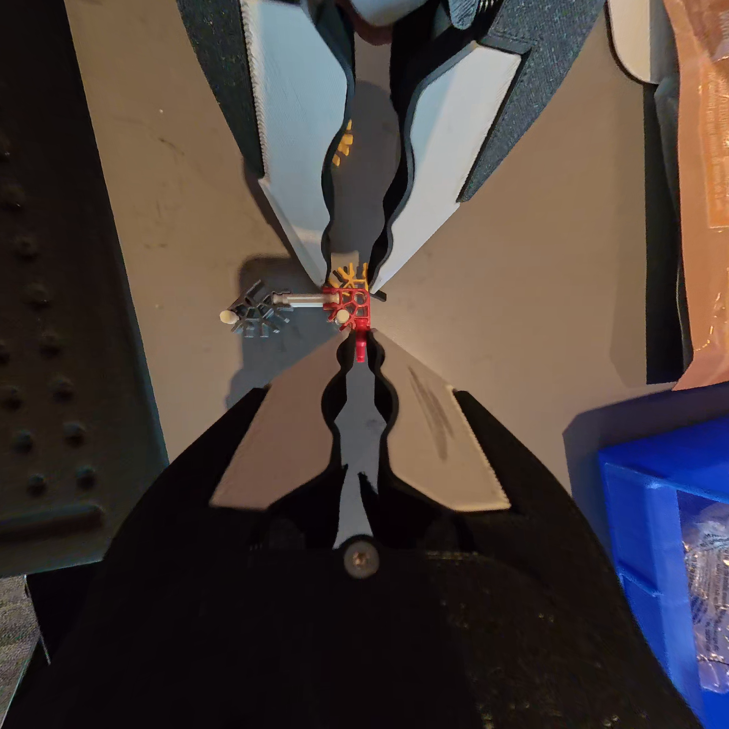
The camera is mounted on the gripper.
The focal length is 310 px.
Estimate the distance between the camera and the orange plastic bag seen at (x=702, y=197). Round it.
17 cm.
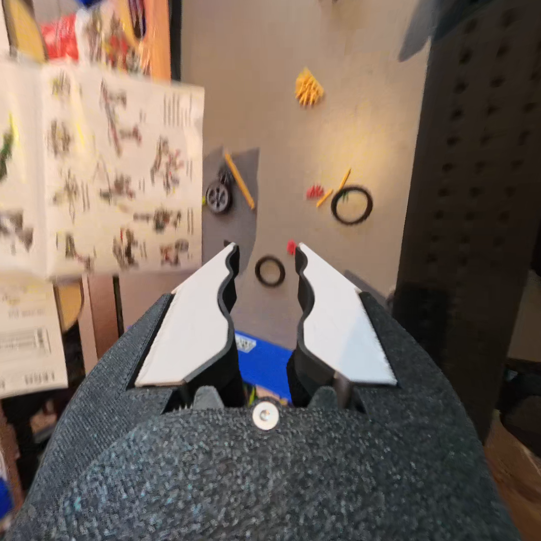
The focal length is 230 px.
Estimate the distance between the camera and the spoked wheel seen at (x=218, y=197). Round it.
33 cm.
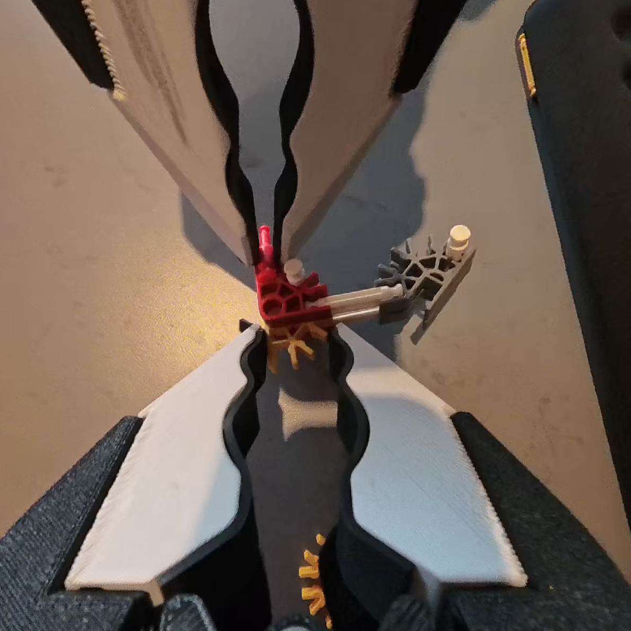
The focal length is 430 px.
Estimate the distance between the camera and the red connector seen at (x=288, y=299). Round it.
14 cm.
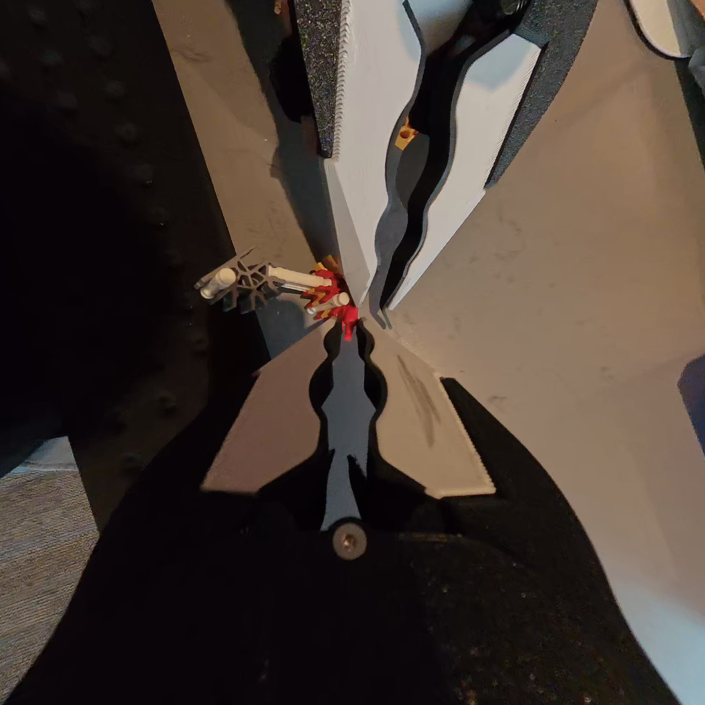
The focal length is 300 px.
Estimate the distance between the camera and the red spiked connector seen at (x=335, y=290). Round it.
14 cm.
